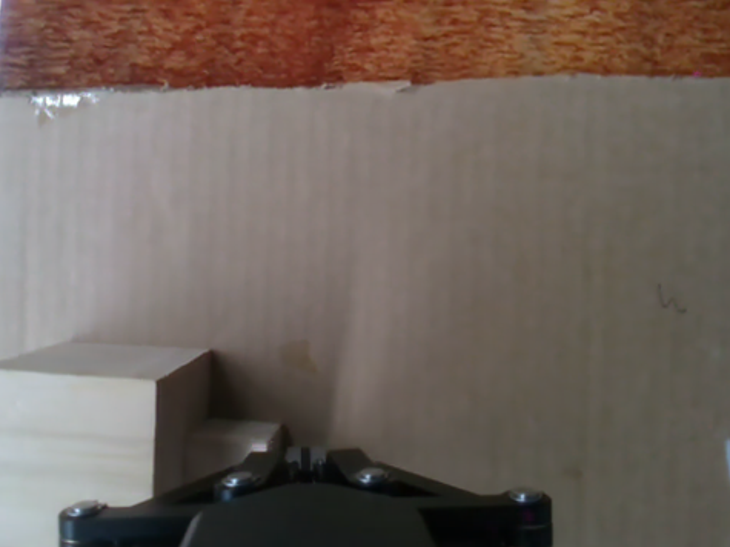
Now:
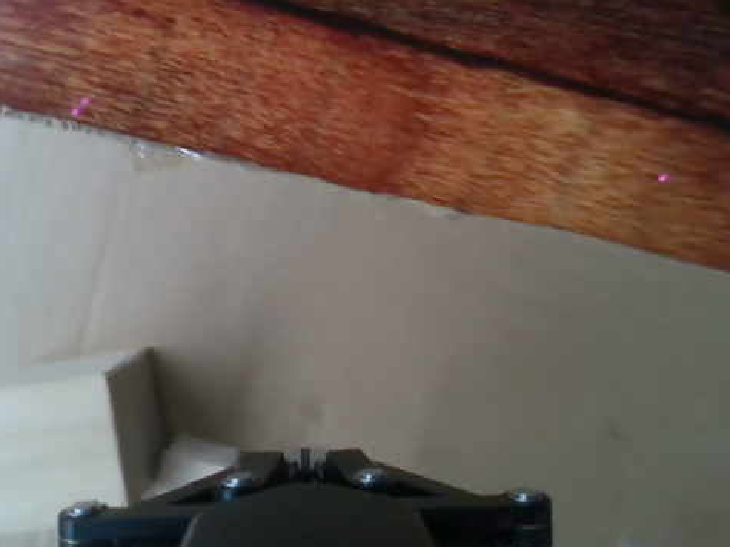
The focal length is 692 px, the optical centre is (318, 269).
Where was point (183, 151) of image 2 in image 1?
[87, 93]
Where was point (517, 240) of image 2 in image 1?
[490, 100]
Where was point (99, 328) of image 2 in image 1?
[37, 310]
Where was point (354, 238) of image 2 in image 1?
[297, 145]
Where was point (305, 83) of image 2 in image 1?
out of view
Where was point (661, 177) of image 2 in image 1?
out of view
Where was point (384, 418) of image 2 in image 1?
[378, 347]
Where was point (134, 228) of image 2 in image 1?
[52, 190]
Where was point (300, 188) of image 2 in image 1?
[224, 101]
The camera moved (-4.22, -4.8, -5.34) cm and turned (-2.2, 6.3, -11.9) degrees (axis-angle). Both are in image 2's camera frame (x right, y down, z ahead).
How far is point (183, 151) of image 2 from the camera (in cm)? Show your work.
Match in image 1: (87, 93)
Lens distortion: small
With the camera's turn undone = (87, 93) rotated by (2.2, -6.3, 11.9) degrees = (43, 2)
Disparity in y = 2 - 151 = -149 px
Pixels from centre = 2 - 269 = -267 px
Depth = (focal length · move down - pixels from centre · move ahead) / disparity = (692 · (-4.8) - (-267) · (-5.34)) / (-149) = (-3321.6 - 1425.78) / (-149) = -4747.38 / (-149) = 31.9 cm
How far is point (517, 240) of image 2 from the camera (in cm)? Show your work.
Match in image 1: (490, 100)
Lens distortion: small
With the camera's turn undone = (490, 100) rotated by (2.2, -6.3, 11.9) degrees = (446, 107)
Disparity in y = 107 - 240 = -133 px
Pixels from centre = 107 - 269 = -162 px
Depth = (focal length · move down - pixels from centre · move ahead) / disparity = (692 · (-4.8) - (-162) · (-5.34)) / (-133) = (-3321.6 - 865.08) / (-133) = -4186.68 / (-133) = 31.5 cm
